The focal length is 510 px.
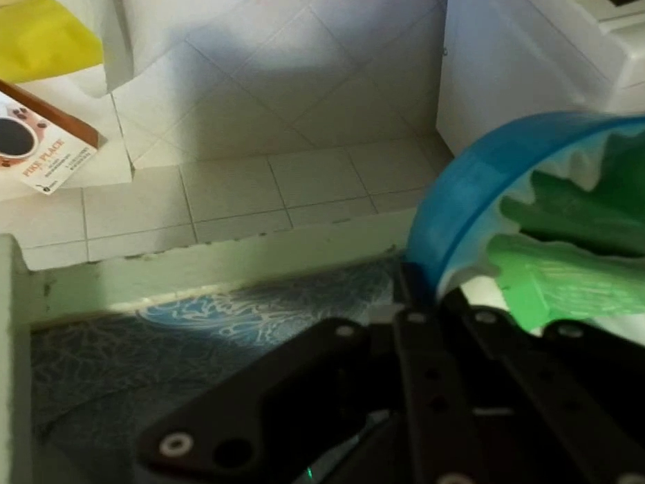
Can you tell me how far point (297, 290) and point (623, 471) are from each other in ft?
0.48

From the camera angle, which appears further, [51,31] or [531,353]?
[51,31]

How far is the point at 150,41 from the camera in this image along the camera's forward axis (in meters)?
0.48

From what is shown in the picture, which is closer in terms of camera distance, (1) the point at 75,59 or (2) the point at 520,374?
(2) the point at 520,374

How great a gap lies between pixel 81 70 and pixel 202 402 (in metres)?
0.45

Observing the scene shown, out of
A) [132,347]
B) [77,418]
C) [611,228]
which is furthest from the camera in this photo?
[77,418]

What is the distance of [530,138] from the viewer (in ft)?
0.45

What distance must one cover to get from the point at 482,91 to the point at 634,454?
0.49m

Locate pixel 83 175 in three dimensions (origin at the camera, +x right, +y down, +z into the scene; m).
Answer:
(-0.263, -0.074, 0.563)

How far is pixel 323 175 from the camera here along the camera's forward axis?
2.091 ft

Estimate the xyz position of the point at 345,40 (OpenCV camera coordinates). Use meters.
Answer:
(0.025, -0.217, 0.548)

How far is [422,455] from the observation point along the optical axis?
7.4cm

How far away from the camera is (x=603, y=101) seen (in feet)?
1.15

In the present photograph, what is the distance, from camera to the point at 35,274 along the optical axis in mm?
175

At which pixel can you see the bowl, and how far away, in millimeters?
[467,182], 146 millimeters

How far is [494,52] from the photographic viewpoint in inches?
18.67

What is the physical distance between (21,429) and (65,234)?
45.0 centimetres

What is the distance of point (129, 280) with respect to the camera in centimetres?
18.0
